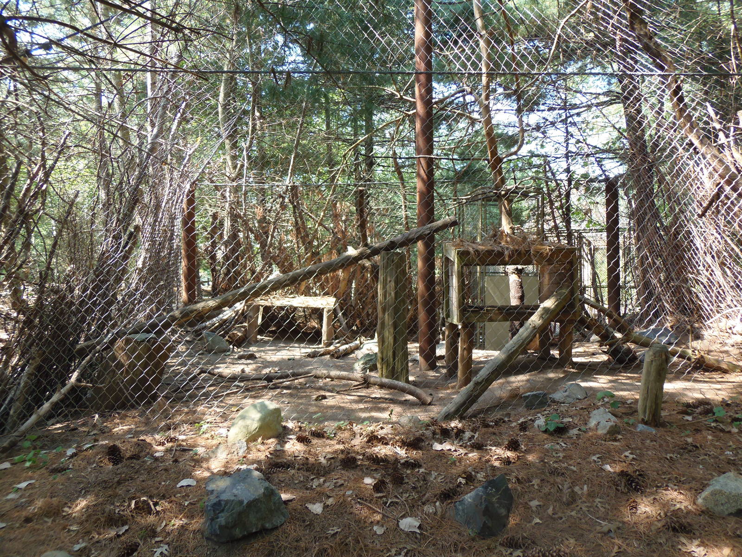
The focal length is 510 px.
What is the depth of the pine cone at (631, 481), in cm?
214.0
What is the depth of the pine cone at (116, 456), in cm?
224.9
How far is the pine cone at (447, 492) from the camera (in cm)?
199.3
